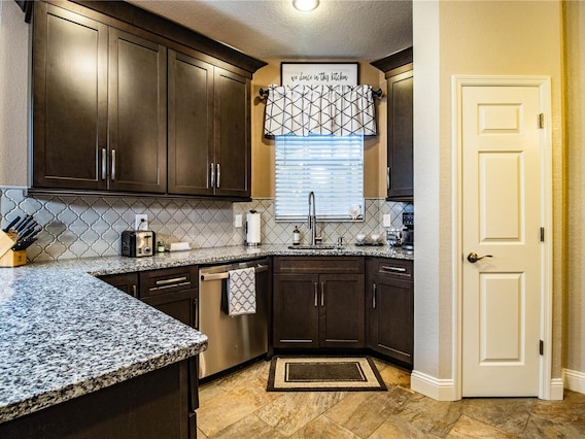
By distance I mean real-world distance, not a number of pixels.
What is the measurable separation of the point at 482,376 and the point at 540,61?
2.14 metres

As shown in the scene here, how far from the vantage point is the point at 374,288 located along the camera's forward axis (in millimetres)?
2750

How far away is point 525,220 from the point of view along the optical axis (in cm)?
220

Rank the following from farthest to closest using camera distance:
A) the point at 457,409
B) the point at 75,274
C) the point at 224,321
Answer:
the point at 224,321
the point at 457,409
the point at 75,274

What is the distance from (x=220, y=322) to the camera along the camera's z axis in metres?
2.49

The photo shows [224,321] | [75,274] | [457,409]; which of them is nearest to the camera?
[75,274]

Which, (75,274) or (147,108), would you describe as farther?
(147,108)

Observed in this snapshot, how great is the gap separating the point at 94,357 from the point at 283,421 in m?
1.61

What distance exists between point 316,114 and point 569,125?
6.44ft

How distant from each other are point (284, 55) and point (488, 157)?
2.16 meters

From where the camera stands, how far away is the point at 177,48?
252cm

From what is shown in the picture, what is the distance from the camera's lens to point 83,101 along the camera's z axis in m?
2.09

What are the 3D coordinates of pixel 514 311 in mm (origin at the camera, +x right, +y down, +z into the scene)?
(1487, 618, 2229)

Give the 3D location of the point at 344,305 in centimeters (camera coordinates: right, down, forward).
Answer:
(44, 74, 283)

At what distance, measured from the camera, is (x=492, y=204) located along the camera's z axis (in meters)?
2.21

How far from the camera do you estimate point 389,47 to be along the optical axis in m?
3.17

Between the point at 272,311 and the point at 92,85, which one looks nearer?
the point at 92,85

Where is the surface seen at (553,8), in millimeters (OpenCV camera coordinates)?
(1728, -1396, 2206)

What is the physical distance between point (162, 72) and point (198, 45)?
42 centimetres

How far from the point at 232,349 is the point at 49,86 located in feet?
7.11

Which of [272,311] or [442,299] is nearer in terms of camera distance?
[442,299]

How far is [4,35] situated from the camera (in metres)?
2.10

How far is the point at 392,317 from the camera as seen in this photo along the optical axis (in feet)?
8.67
